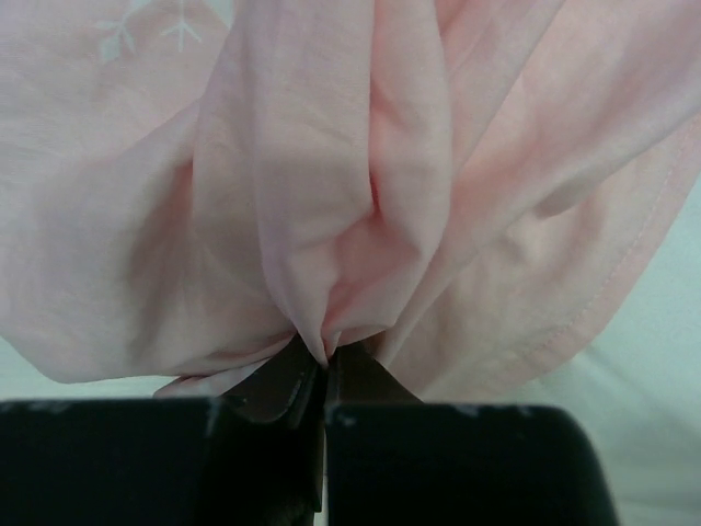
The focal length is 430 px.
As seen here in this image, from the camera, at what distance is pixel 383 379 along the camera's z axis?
3.39 inches

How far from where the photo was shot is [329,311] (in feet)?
0.400

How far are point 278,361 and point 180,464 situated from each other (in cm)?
6.8

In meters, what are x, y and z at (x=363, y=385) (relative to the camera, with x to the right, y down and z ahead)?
(0.003, 0.023, 0.083)

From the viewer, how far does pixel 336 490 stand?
0.100 feet

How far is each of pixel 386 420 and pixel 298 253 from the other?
0.092 metres

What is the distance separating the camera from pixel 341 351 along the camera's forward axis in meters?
0.103

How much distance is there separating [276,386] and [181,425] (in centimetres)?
5.2

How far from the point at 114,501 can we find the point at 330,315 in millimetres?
93

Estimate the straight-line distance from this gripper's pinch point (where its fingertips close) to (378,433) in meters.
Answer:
0.118

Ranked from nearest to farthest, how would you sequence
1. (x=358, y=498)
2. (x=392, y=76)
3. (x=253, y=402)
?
1. (x=358, y=498)
2. (x=253, y=402)
3. (x=392, y=76)

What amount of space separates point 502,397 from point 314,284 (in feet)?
0.327

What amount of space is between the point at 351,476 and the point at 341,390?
50mm

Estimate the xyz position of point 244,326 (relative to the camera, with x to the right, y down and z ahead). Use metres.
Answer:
(-0.036, 0.020, 0.151)

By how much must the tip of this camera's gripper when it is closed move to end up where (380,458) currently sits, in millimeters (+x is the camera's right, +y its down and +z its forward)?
(7, -4, -119)

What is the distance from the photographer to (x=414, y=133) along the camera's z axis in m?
0.117

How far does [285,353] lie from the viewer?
103mm

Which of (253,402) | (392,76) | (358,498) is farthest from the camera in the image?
(392,76)

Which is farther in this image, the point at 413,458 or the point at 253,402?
the point at 253,402

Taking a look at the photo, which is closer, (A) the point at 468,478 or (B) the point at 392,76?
(A) the point at 468,478

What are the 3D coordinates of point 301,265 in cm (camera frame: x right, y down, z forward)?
(-1.3, -0.1, 12.1)

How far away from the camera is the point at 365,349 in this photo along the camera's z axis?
0.380ft

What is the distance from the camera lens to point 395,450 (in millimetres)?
31

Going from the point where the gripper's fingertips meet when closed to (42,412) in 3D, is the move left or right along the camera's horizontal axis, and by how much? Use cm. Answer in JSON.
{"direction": "left", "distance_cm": 1.9}

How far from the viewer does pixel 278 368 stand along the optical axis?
92mm

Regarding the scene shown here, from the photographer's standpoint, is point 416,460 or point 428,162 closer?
point 416,460
